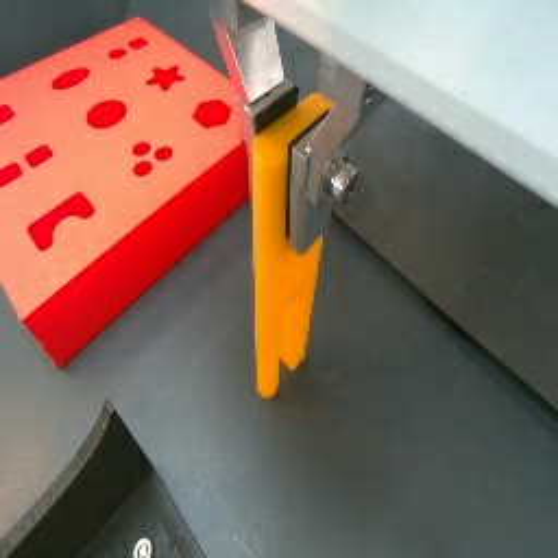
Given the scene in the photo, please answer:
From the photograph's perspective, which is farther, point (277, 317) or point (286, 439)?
point (286, 439)

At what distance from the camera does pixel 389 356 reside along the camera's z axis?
0.25m

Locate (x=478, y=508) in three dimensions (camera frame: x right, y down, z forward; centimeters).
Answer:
(12.3, 10.3, 20.2)

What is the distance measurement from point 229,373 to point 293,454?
0.198 ft

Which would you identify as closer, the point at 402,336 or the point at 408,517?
the point at 408,517

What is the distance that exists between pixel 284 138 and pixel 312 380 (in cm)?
15.0

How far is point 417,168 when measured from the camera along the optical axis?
26.7cm

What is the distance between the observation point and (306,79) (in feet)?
1.05

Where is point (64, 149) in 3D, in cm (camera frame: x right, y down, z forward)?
(-17.2, -8.1, 27.9)

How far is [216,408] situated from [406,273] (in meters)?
0.17

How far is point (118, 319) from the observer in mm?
262

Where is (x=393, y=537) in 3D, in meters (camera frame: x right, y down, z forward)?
(0.070, 0.112, 0.195)

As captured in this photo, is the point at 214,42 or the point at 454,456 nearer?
the point at 454,456

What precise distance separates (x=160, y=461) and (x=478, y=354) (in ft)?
0.76

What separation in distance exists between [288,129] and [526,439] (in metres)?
0.22

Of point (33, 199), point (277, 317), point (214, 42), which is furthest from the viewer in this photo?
point (214, 42)

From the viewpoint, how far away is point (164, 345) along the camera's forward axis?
25.2 cm

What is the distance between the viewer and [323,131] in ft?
0.37

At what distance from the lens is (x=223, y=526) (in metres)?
0.20

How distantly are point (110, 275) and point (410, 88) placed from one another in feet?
0.73

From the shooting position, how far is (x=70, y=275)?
0.22 m

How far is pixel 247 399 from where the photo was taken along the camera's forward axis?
9.16 inches

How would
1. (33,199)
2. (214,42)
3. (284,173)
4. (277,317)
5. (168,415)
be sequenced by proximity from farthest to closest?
(214,42) → (33,199) → (168,415) → (277,317) → (284,173)
